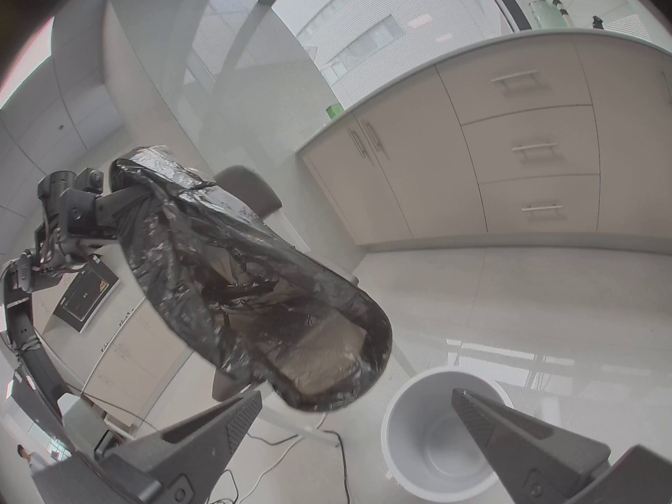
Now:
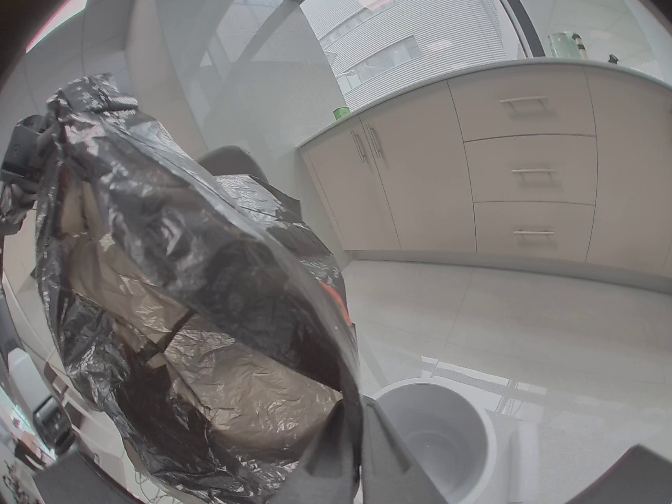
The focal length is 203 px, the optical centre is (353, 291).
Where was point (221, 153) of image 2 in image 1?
[228, 174]
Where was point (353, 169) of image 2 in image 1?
[355, 166]
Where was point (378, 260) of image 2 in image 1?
[392, 250]
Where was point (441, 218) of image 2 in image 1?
[448, 203]
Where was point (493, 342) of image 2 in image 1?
[511, 321]
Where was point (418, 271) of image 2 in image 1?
[432, 257]
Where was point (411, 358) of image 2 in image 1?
[434, 344]
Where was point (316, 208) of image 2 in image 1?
[325, 208]
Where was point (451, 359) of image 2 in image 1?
[472, 341]
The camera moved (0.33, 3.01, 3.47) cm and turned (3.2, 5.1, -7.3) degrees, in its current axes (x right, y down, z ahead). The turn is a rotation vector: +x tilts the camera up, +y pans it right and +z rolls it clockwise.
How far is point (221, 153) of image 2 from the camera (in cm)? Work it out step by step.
Match in image 1: (228, 174)
Lens distortion: too large to triangulate
Depth by eye: about 44.1 cm
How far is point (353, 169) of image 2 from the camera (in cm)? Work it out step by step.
Match in image 1: (355, 166)
Lens distortion: too large to triangulate
Depth by eye: about 86.4 cm
